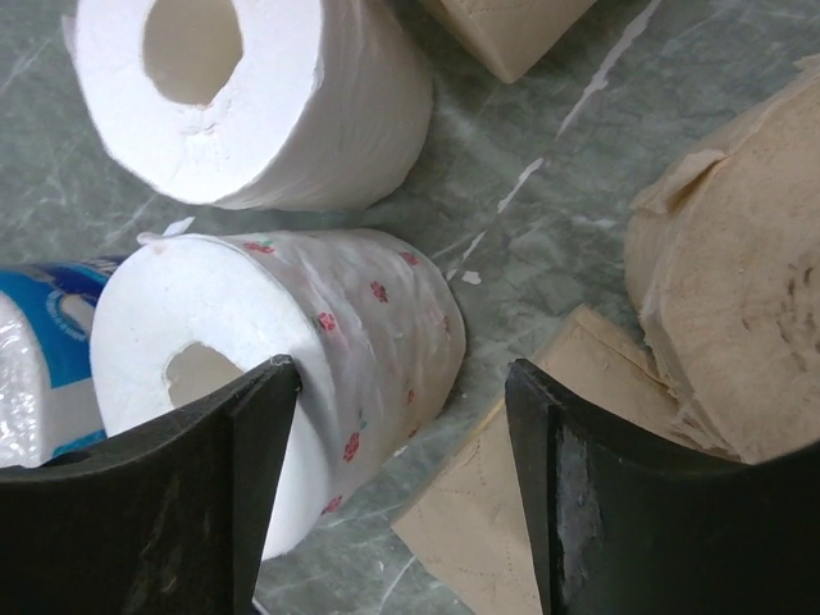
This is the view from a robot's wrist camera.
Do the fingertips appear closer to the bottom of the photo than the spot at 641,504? no
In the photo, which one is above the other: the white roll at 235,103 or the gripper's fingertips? the white roll at 235,103
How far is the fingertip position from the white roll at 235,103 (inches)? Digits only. 4.0
